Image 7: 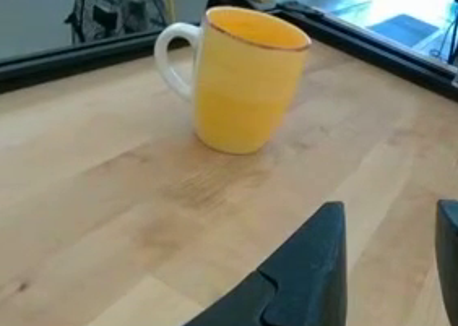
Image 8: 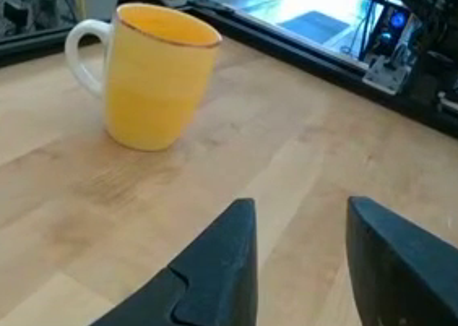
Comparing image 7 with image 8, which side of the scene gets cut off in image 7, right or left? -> right
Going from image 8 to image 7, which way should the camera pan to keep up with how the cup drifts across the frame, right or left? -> right
